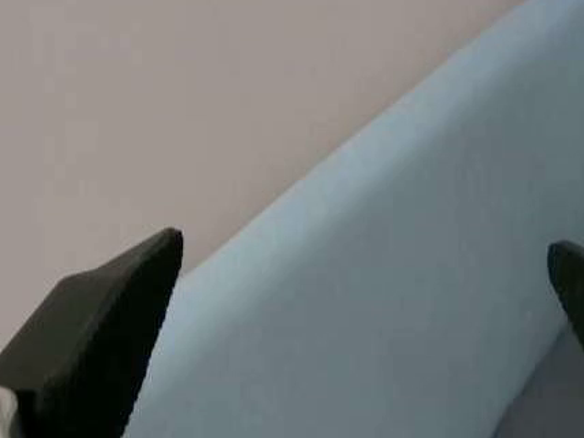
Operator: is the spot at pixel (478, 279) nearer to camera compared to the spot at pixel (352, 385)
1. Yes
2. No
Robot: 2
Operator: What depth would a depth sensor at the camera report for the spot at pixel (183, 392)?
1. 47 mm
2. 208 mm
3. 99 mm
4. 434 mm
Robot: 4
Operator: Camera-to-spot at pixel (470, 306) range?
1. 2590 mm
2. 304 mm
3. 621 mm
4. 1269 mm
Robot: 3
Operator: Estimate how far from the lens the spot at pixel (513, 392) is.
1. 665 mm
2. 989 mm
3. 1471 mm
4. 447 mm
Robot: 1
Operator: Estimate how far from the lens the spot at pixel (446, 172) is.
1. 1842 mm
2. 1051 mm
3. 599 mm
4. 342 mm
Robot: 3
